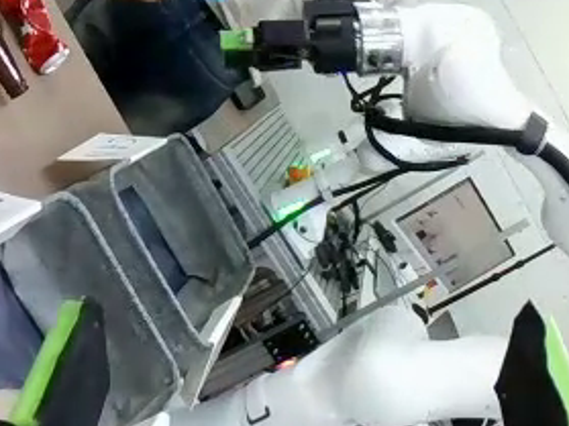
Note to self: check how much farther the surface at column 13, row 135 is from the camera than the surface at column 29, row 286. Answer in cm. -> 16.0
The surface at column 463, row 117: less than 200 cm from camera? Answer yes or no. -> Yes.
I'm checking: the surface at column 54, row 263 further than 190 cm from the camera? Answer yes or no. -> No.
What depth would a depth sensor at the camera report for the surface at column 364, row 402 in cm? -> 85.6
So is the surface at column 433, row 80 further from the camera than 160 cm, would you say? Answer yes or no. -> No.
